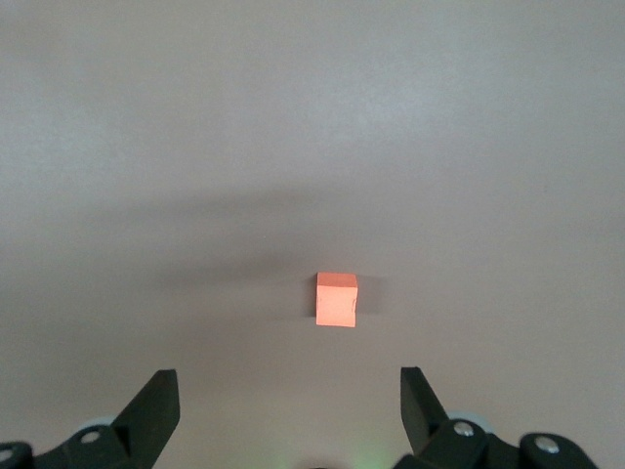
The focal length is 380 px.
(1) The orange block: how wide? Roughly is fine. Say it as you would aloud.
Solution: Two inches.
(2) Please estimate the real-world length of the orange block, taking its longest visible dimension. Roughly is fine. Say it as you would aloud.
Solution: Three inches.
(3) Quick one: depth of the orange block? Roughly is fine. Say it as you would aloud.
Solution: Twenty-two inches.
